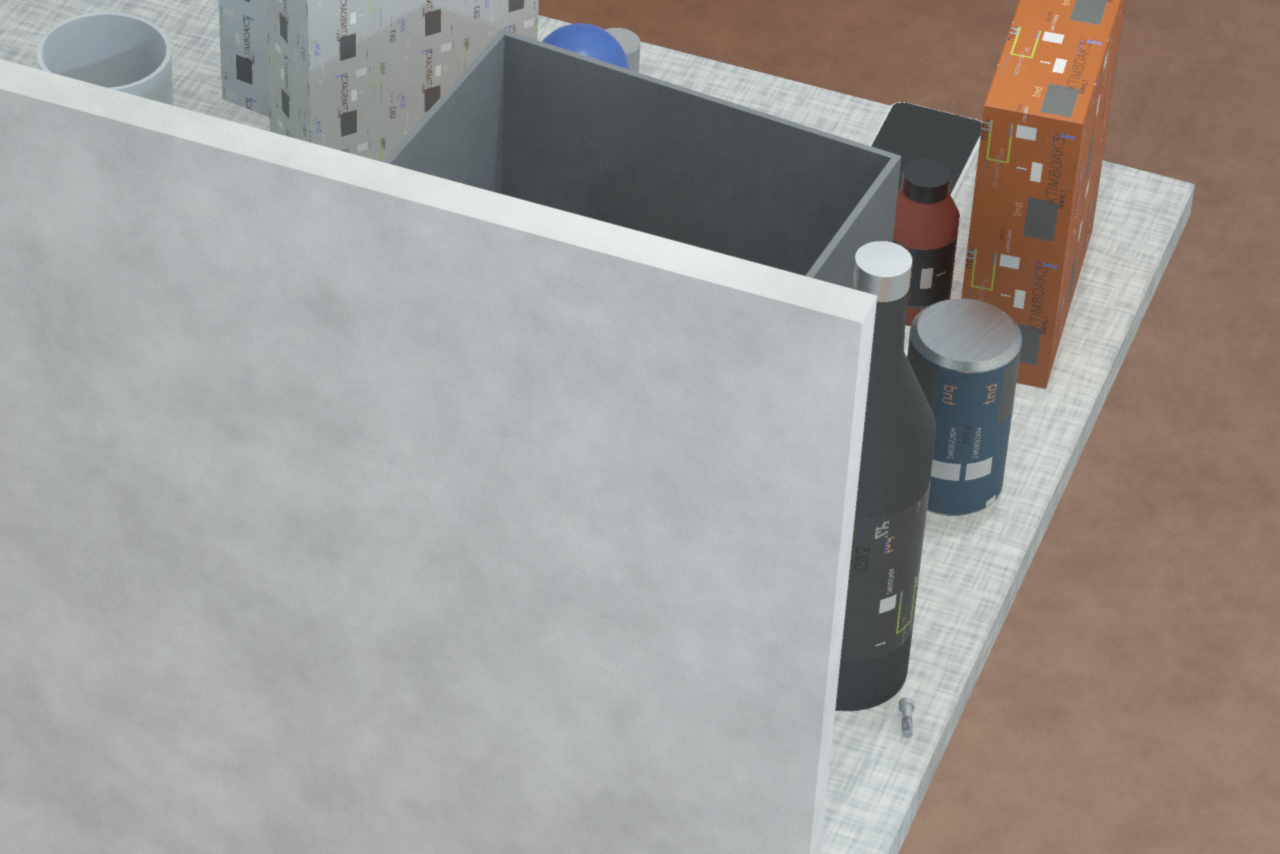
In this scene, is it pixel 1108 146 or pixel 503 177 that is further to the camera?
pixel 1108 146

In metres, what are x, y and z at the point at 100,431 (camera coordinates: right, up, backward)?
(-0.259, -0.002, -1.912)

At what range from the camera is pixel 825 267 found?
223.4 centimetres

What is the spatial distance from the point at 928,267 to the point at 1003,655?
92.3cm

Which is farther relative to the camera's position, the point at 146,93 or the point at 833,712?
the point at 146,93

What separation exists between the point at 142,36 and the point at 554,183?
13.99 inches

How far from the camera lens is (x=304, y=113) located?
2.50m

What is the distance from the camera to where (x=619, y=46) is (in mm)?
2657

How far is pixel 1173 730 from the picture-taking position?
3310 mm

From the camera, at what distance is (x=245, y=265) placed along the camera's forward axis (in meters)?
1.81

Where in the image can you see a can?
(966, 398)

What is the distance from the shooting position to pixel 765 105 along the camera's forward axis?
2705mm

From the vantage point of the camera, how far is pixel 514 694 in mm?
1921

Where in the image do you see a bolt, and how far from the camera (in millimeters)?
[906, 711], 2265 millimeters

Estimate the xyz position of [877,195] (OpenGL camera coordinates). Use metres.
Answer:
(0.136, 0.133, -2.285)

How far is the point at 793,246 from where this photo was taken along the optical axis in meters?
2.38

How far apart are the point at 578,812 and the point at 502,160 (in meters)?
0.60

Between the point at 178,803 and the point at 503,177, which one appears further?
the point at 503,177

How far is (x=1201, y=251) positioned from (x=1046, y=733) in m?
0.68
